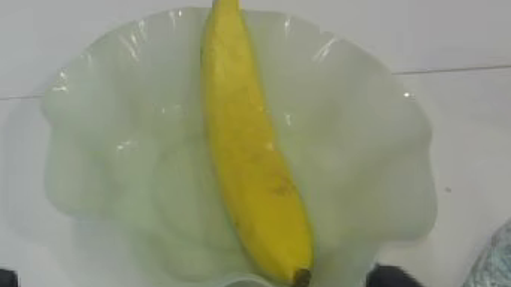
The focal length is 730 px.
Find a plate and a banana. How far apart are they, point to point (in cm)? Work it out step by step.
Plate: at (371, 166), depth ≈ 42.7 cm
Banana: at (248, 144), depth ≈ 42.3 cm
Difference across the image ≈ 7.3 cm
Depth difference = 42.7 - 42.3 = 0.4 cm
Straight-line distance = sqrt(difference across the image^2 + depth difference^2) = sqrt(7.3^2 + 0.4^2) = 7.3 cm
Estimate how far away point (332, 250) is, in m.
0.401
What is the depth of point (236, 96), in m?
0.444
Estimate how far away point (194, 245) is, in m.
0.412
